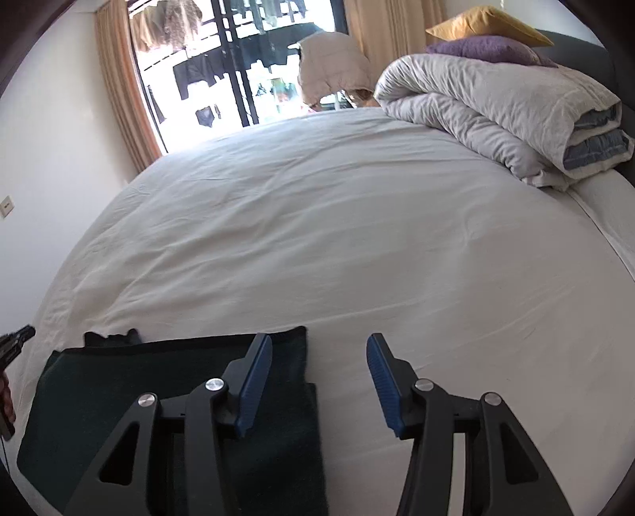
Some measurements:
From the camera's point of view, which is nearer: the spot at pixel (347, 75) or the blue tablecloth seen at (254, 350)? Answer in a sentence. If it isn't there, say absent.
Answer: absent
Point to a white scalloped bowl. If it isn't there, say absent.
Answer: absent
Locate the bright balcony door with one point. If it isn't there, say absent.
Answer: (237, 79)
Where in the image can you see a rolled grey duvet? If it isn't there, say absent.
Answer: (495, 111)
How far does the spot at pixel (389, 415) lie from the point of view of this shot? Answer in metres. Answer in a sentence.
Answer: The depth is 0.074 m.
At which pixel can you see the white bed sheet, and how far away, in metres? If it isn't there, say absent.
Answer: (357, 237), 0.317 m
